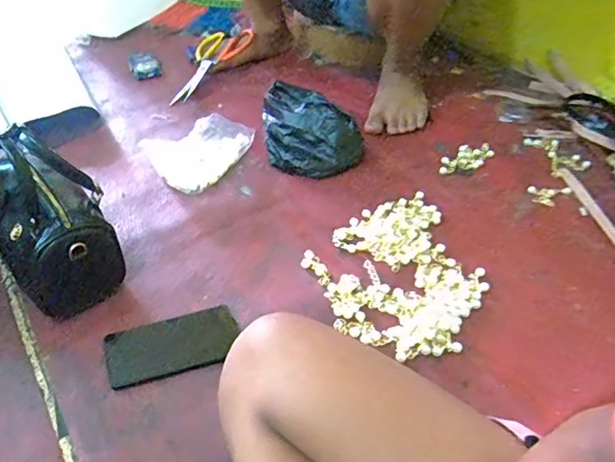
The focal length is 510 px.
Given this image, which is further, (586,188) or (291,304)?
(586,188)

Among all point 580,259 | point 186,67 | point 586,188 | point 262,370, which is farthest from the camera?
point 186,67

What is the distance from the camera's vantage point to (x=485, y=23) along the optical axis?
3.934 ft

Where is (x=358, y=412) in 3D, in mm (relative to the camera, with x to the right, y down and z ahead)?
(40, 154, 458)

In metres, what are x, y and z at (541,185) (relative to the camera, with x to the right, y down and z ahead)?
(0.380, -0.077, 0.949)

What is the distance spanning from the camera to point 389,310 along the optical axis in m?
0.713

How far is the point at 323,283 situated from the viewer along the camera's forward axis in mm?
737

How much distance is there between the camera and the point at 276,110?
94.3 cm

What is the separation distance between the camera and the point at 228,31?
1325 mm

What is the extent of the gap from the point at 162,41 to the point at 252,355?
97.8 cm

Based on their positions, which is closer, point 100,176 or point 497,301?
point 497,301

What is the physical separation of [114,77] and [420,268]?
2.660 feet

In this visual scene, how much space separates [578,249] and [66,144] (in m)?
0.851

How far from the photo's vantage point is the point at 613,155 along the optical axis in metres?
1.018

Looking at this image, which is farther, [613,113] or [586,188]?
[613,113]

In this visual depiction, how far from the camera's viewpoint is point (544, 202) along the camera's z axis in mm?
926

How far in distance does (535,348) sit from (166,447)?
46.5 centimetres

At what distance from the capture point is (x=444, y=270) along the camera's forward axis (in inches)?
30.65

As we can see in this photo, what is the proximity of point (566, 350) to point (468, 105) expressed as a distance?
1.921 feet

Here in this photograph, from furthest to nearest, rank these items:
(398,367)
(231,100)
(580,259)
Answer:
(231,100) > (580,259) > (398,367)

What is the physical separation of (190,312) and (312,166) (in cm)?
34.4

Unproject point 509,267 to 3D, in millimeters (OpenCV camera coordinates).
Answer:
(281, 51, 810)

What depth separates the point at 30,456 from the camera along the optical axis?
527 millimetres
